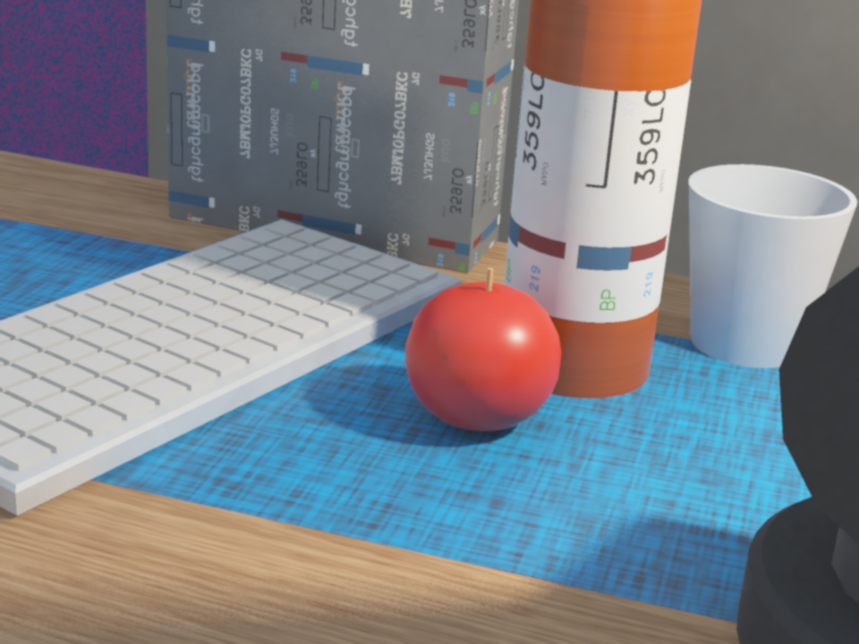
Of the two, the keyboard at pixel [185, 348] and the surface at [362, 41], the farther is the surface at [362, 41].
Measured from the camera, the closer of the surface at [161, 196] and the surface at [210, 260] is the surface at [210, 260].
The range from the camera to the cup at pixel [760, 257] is 695 millimetres.
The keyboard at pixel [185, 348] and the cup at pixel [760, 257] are 279 millimetres apart.
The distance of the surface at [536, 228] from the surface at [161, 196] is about 332 millimetres.
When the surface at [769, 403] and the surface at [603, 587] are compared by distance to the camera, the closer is the surface at [603, 587].
